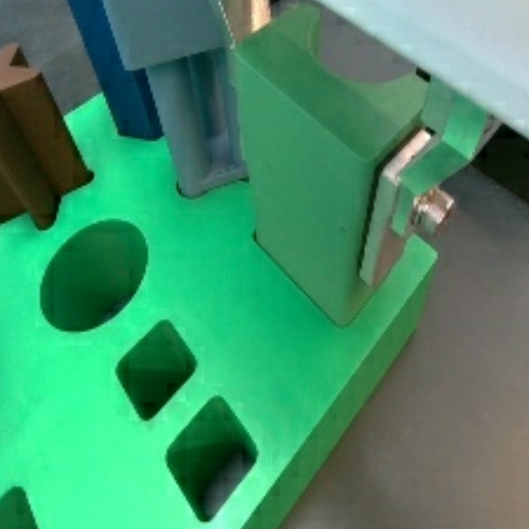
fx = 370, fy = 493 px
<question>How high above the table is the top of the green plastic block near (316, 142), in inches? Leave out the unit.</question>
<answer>4.8</answer>
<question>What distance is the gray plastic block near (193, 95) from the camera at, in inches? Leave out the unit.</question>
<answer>6.8</answer>
